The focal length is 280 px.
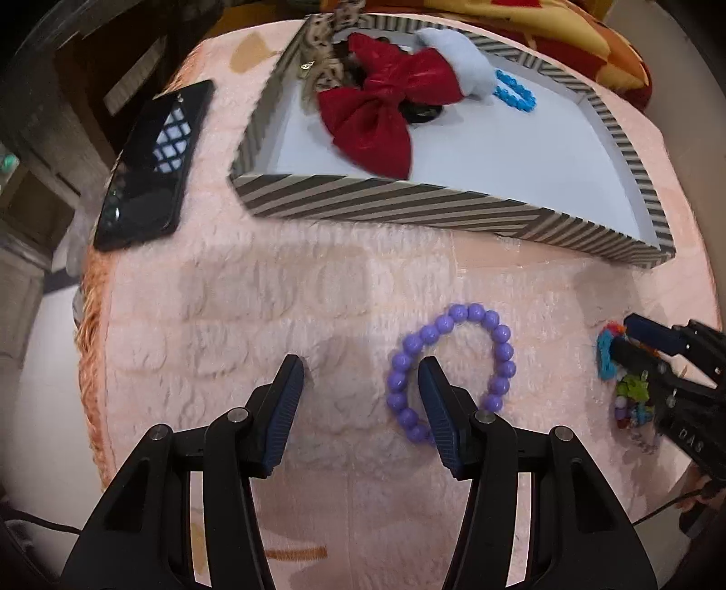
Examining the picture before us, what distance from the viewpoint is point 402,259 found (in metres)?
0.136

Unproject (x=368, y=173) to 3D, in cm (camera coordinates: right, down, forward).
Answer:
(0.5, -6.9, 14.6)

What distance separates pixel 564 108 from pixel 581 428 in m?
0.314

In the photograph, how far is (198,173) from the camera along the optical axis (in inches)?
5.71

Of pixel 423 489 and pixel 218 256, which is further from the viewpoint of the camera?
pixel 218 256

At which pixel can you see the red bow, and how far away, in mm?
(386,113), 135 mm

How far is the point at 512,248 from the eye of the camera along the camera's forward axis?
142 millimetres

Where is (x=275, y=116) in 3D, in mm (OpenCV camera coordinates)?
(-51, -109, 139)

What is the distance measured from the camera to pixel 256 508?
0.101 m

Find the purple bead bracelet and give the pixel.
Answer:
(453,370)

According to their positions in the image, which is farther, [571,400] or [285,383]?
[571,400]

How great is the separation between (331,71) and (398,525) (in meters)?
0.279

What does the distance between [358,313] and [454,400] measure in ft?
0.197

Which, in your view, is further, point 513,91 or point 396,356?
point 513,91

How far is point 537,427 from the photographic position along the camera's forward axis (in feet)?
0.386

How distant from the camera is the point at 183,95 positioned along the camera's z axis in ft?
0.514

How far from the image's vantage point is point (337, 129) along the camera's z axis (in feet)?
0.439

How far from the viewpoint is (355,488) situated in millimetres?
108

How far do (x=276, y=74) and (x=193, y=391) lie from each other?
0.622 ft
